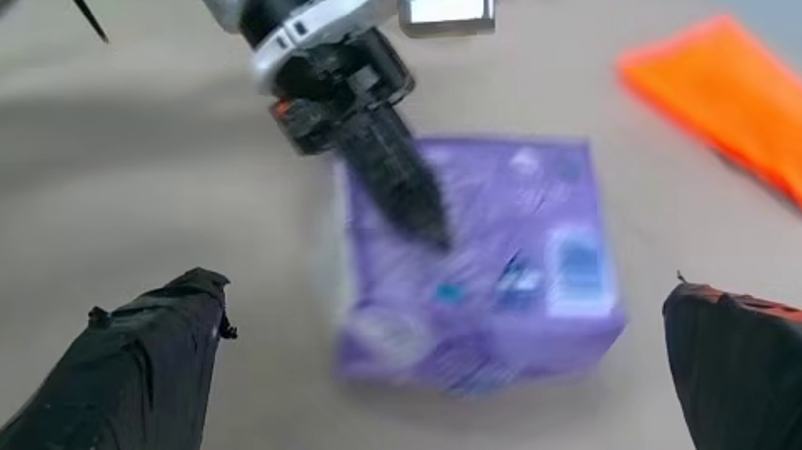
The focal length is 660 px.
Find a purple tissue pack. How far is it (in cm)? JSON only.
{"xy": [496, 312], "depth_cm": 25.4}
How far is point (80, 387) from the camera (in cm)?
6.8
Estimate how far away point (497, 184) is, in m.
0.293
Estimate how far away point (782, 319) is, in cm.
7.4
